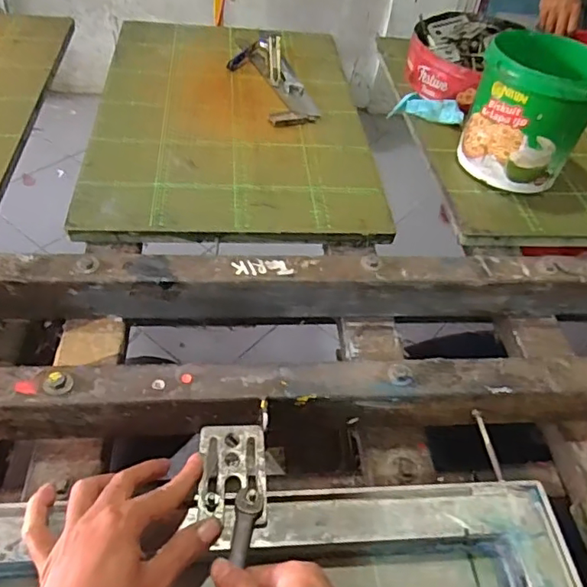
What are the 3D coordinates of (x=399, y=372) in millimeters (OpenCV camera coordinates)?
(93, 70, 484)

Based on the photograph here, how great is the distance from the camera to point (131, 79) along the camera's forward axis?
0.87 metres

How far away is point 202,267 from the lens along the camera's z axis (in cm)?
55.8

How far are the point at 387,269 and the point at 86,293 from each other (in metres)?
0.31

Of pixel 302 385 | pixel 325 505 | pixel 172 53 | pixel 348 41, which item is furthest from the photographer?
pixel 348 41

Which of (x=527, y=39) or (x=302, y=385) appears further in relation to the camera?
(x=527, y=39)

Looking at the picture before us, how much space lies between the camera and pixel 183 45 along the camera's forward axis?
0.98 meters

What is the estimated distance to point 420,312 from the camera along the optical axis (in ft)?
2.00

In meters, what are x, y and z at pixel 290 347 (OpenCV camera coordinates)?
(-0.011, 0.169, 1.727)

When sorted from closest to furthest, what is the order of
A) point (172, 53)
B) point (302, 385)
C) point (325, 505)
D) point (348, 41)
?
point (325, 505) → point (302, 385) → point (172, 53) → point (348, 41)

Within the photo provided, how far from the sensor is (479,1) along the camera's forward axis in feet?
7.53

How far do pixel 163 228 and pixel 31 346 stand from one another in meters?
0.20

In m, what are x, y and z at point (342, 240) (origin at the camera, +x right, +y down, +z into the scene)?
(0.062, -0.067, 0.689)

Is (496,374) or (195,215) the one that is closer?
(496,374)

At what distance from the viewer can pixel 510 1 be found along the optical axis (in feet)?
7.37

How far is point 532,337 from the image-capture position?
0.61 meters

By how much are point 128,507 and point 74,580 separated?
5.1 centimetres

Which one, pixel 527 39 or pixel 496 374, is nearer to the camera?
pixel 496 374

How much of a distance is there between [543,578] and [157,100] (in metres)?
0.77

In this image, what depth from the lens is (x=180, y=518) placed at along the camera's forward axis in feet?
1.31

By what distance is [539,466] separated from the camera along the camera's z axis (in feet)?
1.78

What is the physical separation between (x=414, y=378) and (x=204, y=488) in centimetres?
20.6

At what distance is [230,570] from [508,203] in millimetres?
599
